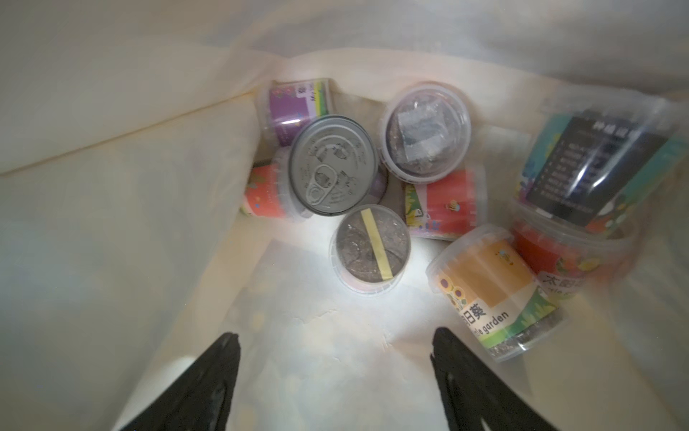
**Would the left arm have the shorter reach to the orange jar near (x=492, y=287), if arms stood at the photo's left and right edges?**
no

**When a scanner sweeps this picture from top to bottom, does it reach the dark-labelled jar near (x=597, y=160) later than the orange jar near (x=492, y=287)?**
no

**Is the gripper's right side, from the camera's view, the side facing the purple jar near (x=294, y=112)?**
no

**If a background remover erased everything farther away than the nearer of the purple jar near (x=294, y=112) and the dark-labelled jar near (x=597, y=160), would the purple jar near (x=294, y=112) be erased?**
yes

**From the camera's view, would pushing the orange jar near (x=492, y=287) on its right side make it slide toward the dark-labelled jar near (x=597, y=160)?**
no

